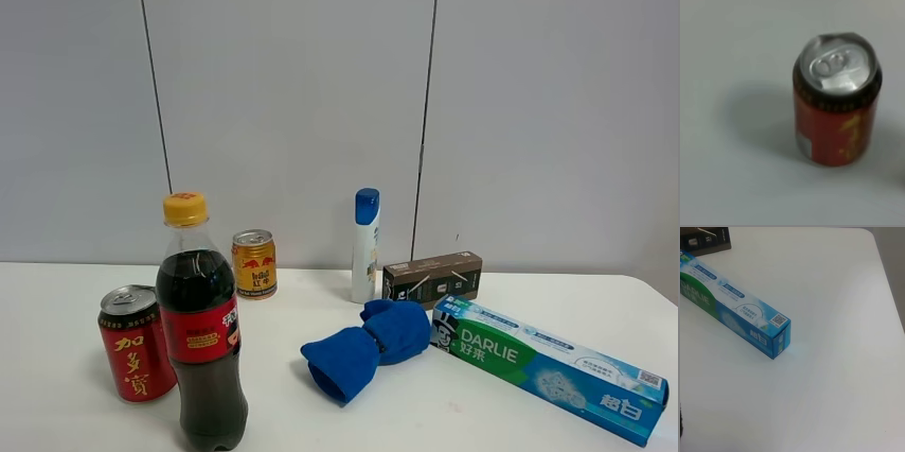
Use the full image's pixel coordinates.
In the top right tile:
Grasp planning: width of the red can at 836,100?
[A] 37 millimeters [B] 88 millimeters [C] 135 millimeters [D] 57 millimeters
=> [D]
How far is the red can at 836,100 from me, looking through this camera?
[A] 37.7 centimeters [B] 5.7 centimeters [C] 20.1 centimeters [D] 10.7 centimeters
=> [A]
